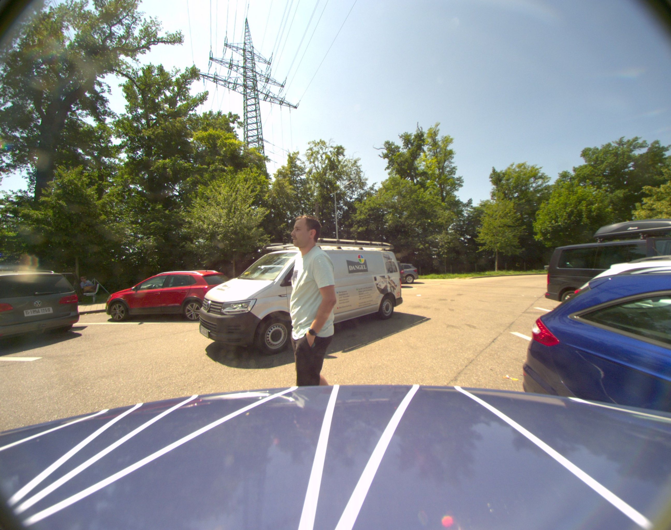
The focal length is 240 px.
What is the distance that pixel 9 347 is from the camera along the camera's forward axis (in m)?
5.43

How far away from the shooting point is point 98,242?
12.3m

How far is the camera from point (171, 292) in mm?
6944

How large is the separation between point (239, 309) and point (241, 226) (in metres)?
13.3

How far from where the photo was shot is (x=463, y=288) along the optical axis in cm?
1441

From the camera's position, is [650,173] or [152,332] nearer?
[152,332]

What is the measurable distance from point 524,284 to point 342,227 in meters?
18.2

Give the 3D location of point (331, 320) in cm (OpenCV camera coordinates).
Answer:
(-4, 39, 175)

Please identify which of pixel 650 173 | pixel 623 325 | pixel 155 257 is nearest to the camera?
pixel 623 325

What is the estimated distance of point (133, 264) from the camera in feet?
61.8

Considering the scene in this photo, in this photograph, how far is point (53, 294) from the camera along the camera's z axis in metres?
5.72

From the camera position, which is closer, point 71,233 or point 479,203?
point 71,233

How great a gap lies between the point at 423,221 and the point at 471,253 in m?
13.6

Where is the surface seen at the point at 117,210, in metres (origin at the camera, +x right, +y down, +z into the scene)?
(-12.06, -3.14, 12.95)

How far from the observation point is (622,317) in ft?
4.68

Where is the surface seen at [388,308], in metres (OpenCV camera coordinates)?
(1.42, 1.13, 6.48)

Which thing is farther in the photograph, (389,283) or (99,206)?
(99,206)

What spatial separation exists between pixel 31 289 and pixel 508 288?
19.2 meters

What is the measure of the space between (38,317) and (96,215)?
9524mm

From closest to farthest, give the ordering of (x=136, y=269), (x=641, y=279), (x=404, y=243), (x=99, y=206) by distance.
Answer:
(x=641, y=279), (x=99, y=206), (x=136, y=269), (x=404, y=243)

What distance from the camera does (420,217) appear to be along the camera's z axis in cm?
2987

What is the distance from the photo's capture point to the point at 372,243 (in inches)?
1035

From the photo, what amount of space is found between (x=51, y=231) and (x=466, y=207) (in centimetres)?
4536
